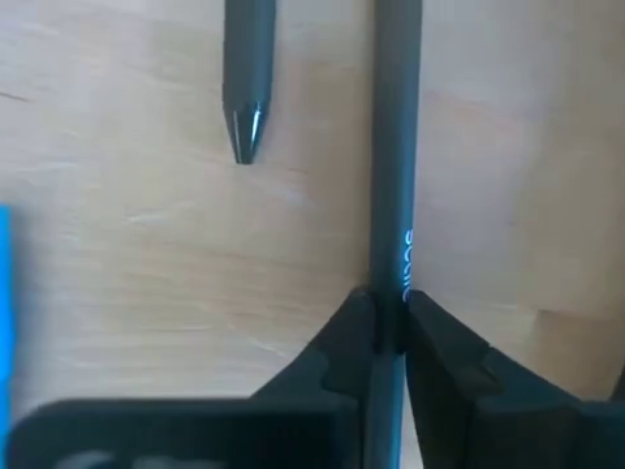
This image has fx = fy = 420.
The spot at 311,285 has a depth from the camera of 4.0 in.
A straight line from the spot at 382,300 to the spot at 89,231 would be 2.6 in long.
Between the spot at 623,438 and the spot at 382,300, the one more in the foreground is the spot at 623,438.
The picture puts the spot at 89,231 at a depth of 3.8 in.
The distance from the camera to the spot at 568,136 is 3.5 in.
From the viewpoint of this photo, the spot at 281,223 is 3.8 in away.
